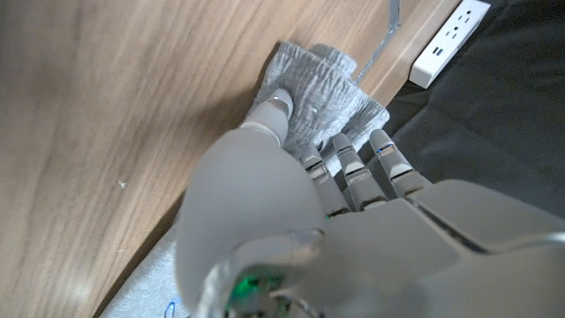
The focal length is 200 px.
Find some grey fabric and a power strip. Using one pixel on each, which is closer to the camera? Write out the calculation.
Grey fabric: pixel (336, 109), depth ~ 12.6 cm
Power strip: pixel (457, 29), depth ~ 38.0 cm
Compare the depths: 12.6 < 38.0
Answer: grey fabric
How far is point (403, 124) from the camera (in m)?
0.479
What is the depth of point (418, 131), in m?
0.459
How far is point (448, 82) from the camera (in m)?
0.440
